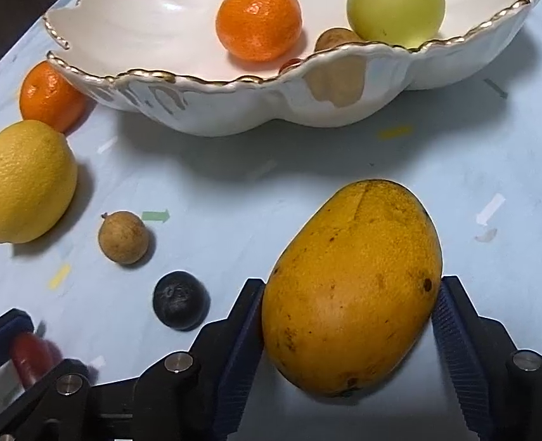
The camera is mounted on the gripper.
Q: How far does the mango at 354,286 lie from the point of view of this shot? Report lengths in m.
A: 0.100
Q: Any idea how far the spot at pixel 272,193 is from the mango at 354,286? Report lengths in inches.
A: 2.8
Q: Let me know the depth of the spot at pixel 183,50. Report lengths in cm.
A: 22.0
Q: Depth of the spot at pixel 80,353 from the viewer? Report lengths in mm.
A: 146
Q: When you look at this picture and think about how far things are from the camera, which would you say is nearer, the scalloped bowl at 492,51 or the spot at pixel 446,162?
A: scalloped bowl at 492,51
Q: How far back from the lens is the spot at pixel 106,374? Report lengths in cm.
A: 13.9
